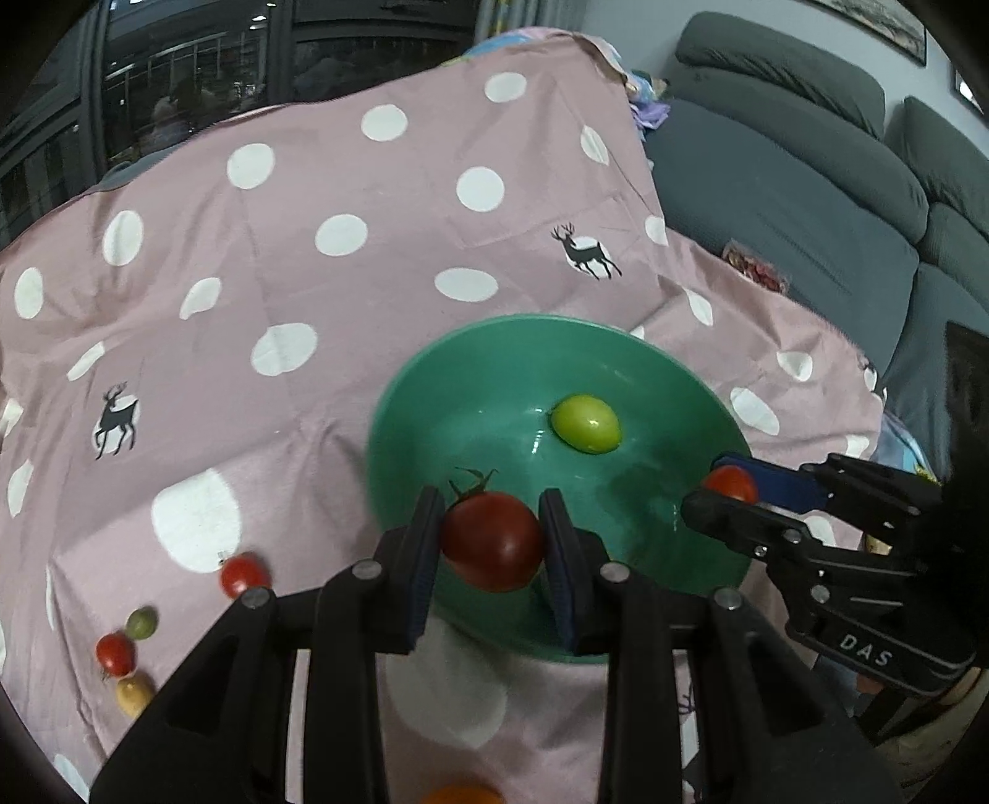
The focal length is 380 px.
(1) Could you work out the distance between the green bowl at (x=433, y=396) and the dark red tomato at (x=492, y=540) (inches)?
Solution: approximately 5.3 in
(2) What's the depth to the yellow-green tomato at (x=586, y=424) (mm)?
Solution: approximately 250 mm
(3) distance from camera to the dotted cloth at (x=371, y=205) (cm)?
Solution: approximately 43.6 cm
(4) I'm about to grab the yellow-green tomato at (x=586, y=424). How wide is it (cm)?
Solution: approximately 5.2 cm
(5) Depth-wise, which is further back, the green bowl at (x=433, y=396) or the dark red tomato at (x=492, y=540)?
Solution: the green bowl
